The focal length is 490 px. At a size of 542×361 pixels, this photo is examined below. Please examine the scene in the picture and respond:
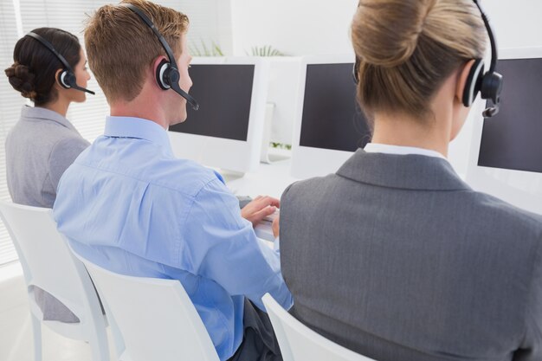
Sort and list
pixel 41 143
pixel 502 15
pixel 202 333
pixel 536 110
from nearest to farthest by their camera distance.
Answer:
pixel 202 333 → pixel 536 110 → pixel 41 143 → pixel 502 15

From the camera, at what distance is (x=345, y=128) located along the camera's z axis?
1.64 metres

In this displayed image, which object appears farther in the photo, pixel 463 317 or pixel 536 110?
pixel 536 110

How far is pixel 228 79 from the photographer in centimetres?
194

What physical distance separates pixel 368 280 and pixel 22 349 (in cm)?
193

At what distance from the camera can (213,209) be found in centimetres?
94

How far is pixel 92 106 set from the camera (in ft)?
10.3

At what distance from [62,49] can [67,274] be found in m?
0.90

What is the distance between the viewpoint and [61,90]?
1.79 metres

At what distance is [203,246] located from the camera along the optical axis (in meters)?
0.93

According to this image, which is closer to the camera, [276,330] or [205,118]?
[276,330]

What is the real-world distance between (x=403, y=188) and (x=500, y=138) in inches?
30.3

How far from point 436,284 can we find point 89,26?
0.92 m

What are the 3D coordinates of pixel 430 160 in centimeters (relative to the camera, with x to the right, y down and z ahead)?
(22, -3, 67)

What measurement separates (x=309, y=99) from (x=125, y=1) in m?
0.74

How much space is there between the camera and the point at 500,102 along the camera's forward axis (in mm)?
1278

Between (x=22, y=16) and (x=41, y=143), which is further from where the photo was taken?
(x=22, y=16)

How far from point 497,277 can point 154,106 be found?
0.83 metres

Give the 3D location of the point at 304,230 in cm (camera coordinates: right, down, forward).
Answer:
(5, 8, 75)

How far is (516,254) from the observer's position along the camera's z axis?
58 centimetres

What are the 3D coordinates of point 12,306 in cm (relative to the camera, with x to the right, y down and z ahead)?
(-130, 64, 247)

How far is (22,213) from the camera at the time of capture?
4.15ft

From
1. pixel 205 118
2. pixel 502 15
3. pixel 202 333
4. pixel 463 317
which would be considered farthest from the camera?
pixel 502 15
